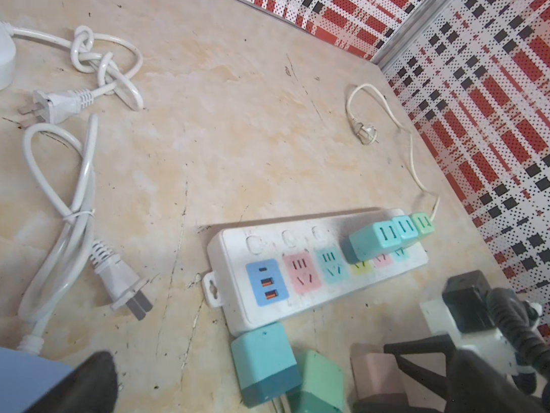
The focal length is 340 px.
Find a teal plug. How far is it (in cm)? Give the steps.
Pixel: (266, 368)
Endpoints: (239, 386), (297, 365)
Size in the image = √((297 − 239)² + (386 − 365)²) = 62 px
True size ≈ 4.5 cm
Depth = focal length × true size / size in the image = 340 × 4.5 / 62 = 24.7 cm
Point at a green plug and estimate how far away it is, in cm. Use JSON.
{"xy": [317, 402], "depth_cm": 25.5}
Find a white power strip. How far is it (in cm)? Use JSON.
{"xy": [286, 267], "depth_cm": 30.4}
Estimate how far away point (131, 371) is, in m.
0.222
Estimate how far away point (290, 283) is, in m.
0.297
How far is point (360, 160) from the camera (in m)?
0.558
